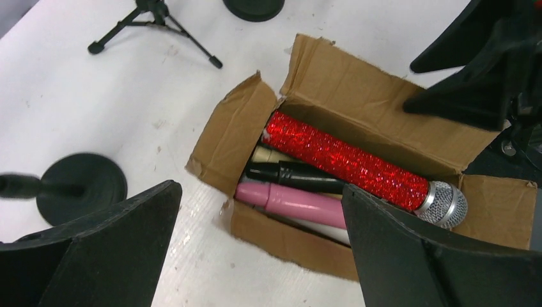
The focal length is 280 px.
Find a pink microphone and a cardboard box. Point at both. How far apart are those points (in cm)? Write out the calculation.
Pink microphone: at (292, 203), depth: about 30.6 cm
Cardboard box: at (345, 97), depth: about 29.9 cm
Offset across the image: about 12.8 cm
Depth offset = 30.6 - 29.9 = 0.7 cm
Distance = sqrt(offset across the image^2 + depth offset^2) = sqrt(12.8^2 + 0.7^2) = 12.8 cm
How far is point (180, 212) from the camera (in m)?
0.40
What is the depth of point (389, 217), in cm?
9.3
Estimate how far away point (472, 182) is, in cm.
30.9
